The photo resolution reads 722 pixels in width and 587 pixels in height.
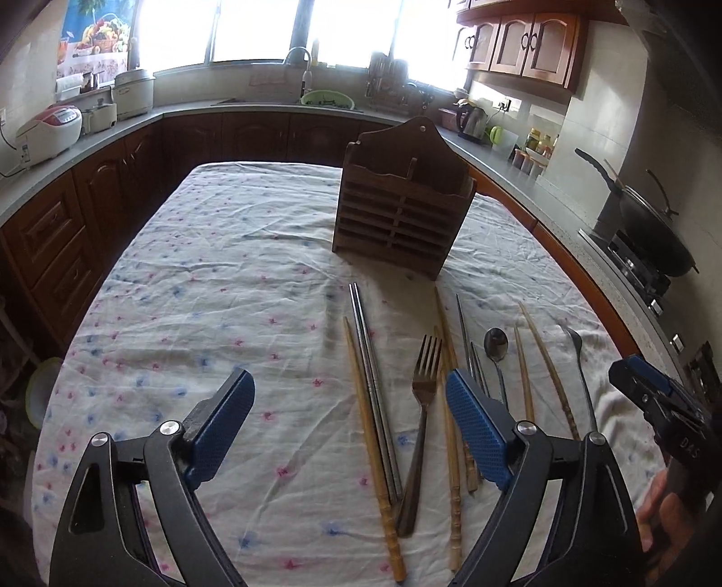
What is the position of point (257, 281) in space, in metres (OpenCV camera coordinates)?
(-0.096, -0.016, 0.289)

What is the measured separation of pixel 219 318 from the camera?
0.245 metres

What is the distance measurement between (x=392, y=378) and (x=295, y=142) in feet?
4.484

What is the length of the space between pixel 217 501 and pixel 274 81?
202.0cm

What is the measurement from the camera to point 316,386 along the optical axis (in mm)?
217

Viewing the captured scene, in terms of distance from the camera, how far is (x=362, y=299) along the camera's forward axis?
0.979 feet

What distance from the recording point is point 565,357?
28.4cm

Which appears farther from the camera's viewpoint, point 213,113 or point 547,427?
point 213,113

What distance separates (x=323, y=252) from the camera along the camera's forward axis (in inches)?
13.72

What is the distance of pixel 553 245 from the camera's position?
55.7cm

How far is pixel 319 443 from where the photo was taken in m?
0.183

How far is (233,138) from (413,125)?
127.1cm

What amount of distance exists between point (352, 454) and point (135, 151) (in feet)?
4.668

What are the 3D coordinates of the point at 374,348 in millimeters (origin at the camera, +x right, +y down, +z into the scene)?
(25, 48, 255)

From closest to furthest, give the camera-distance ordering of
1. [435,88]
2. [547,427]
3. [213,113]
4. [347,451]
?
[347,451] → [547,427] → [213,113] → [435,88]

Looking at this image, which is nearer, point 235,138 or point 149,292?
point 149,292

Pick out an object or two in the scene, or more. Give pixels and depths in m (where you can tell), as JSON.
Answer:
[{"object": "rice cooker", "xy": [48, 132]}, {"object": "fork", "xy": [424, 402], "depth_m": 0.221}, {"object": "white flowered cloth", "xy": [202, 294], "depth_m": 0.262}, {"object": "brown wooden utensil holder", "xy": [401, 208], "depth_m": 0.298}, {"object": "wok", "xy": [649, 226]}]

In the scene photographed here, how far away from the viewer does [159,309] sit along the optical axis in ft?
0.778
